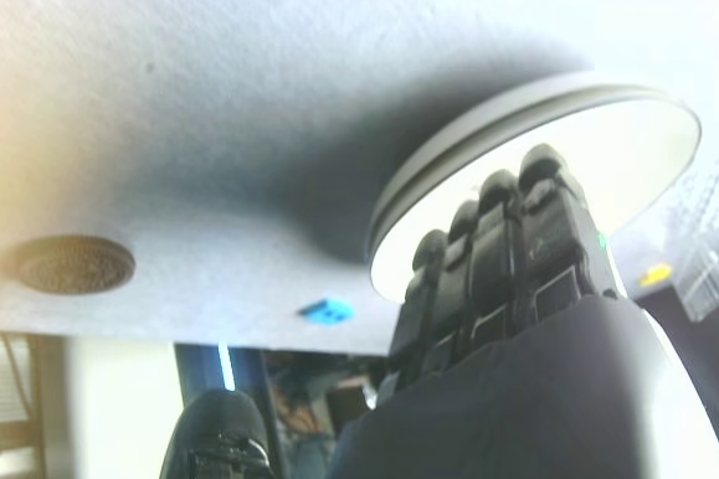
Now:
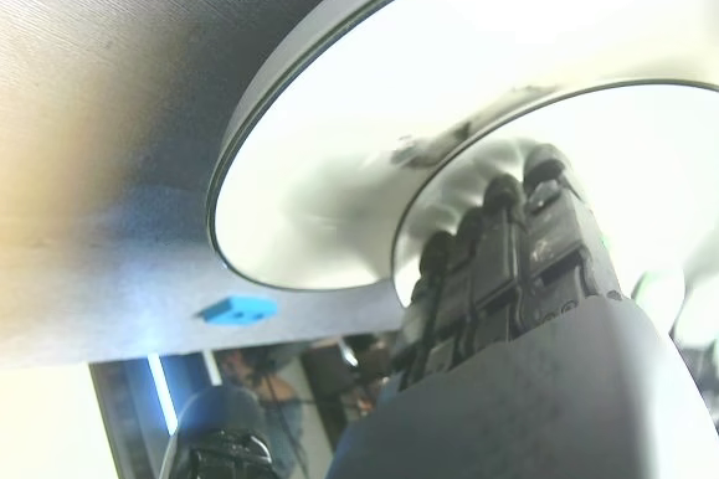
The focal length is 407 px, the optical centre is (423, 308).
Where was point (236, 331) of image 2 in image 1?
[314, 333]
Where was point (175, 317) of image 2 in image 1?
[286, 310]
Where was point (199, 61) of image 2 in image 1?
[378, 142]
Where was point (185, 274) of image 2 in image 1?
[309, 273]
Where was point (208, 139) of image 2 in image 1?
[364, 182]
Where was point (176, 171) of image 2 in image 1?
[340, 200]
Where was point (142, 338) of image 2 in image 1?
[256, 326]
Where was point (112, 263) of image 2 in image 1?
[276, 258]
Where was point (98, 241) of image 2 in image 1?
[279, 241]
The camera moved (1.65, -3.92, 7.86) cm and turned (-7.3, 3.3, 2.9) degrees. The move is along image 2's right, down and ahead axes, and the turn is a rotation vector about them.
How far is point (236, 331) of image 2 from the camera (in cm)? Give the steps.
In image 1: (314, 333)
Lens distortion: small
Corrected for the turn = (314, 333) rotated by (7.3, -3.3, -2.9) degrees = (289, 287)
Parallax in x = 289 - 236 = 53 px
Pixels from centre = 289 - 423 = -134 px
Depth = (focal length * move right - pixels from centre * move ahead) / parallax = (407 * 1.65 - (-134) * 7.86) / 53 = (671.55 - (-1053.24)) / 53 = 1724.79 / 53 = 32.5 cm
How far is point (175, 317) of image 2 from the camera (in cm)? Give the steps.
In image 1: (286, 310)
Lens distortion: small
Corrected for the turn = (286, 310) rotated by (7.3, -3.3, -2.9) degrees = (257, 265)
Parallax in x = 257 - 175 = 82 px
Pixels from centre = 257 - 423 = -166 px
Depth = (focal length * move right - pixels from centre * move ahead) / parallax = (407 * 1.65 - (-166) * 7.86) / 82 = (671.55 - (-1304.76)) / 82 = 1976.31 / 82 = 24.1 cm
